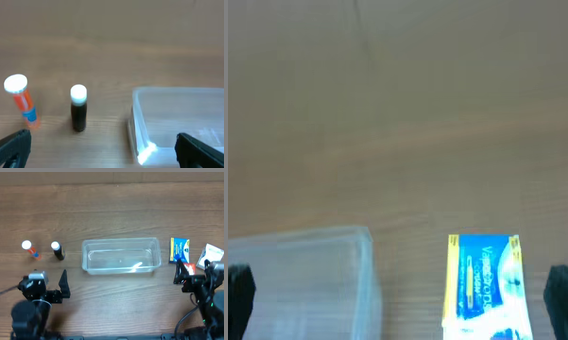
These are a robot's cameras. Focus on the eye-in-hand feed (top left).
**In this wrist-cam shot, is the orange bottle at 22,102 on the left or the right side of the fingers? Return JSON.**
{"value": "left"}

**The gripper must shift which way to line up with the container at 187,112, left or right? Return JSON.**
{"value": "right"}

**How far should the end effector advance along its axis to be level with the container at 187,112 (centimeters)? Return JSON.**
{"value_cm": 24.6}

